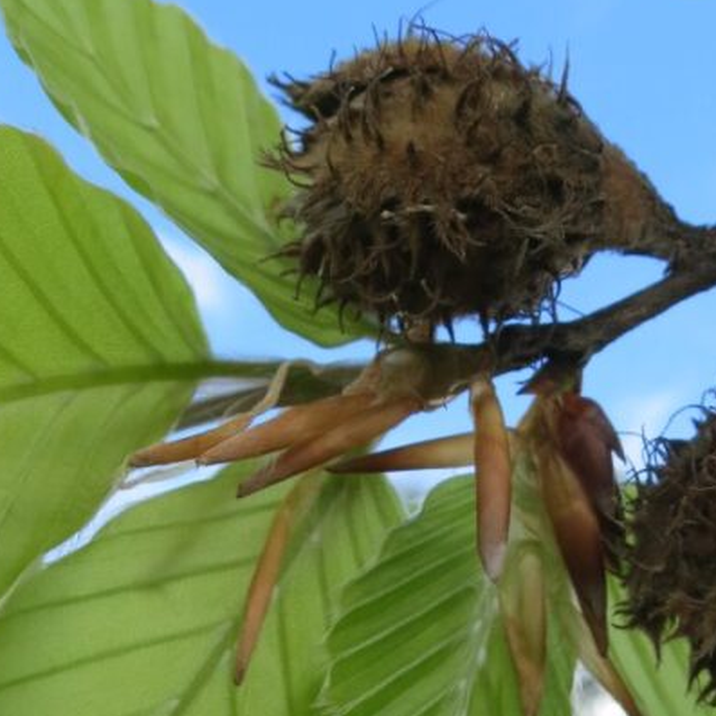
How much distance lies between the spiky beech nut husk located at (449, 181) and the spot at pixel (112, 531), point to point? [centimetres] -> about 3.3 centimeters
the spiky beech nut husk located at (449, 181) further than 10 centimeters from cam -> yes
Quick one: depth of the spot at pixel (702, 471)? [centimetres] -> about 15.8 centimeters
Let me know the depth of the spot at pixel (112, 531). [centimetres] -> about 15.9 centimeters
